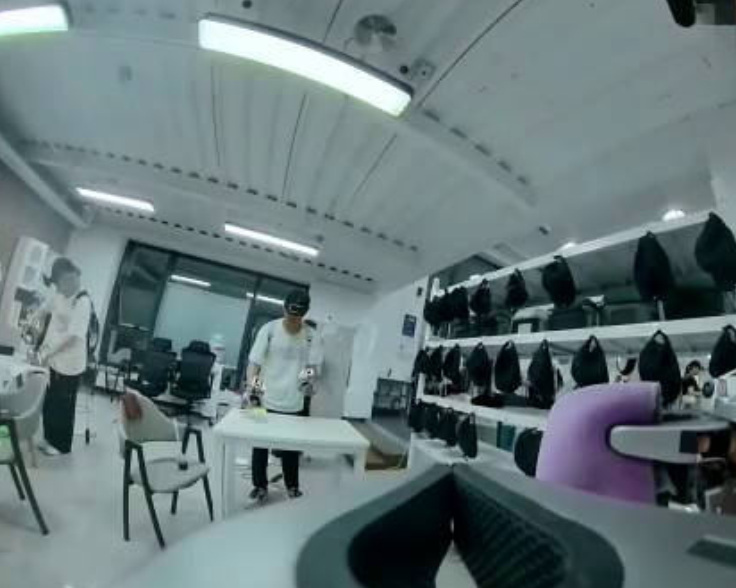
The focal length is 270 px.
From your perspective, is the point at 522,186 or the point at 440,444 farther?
the point at 522,186

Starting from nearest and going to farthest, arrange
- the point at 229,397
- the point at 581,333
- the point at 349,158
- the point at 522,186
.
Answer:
1. the point at 581,333
2. the point at 522,186
3. the point at 349,158
4. the point at 229,397

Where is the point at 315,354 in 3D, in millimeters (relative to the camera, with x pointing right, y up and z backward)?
(-411, -454, -2073)

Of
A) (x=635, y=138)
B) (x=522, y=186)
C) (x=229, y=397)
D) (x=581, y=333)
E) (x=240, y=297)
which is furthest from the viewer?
(x=240, y=297)

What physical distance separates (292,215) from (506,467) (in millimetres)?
3415

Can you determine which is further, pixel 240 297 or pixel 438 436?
pixel 240 297

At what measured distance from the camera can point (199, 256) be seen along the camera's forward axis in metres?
4.748

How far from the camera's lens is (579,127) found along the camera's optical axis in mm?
1357

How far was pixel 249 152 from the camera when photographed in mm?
2559

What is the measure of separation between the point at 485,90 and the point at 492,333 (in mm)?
1617

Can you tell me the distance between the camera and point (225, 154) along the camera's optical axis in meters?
2.627

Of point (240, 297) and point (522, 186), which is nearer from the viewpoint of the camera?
point (522, 186)

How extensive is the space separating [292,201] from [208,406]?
3.231 m

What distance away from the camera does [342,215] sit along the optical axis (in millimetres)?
3380

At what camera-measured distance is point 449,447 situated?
1492mm

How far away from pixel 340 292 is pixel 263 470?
139.22 inches

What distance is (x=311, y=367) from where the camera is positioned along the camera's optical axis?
2.027 m

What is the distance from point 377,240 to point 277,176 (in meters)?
1.483

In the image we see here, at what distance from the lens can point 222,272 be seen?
4968 mm

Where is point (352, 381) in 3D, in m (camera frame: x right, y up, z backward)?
(-0.304, -1.518, -4.643)

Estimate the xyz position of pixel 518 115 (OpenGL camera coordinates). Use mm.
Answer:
(927, 1260, -1497)

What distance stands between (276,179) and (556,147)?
2.682 meters

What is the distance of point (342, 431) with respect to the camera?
1.583m
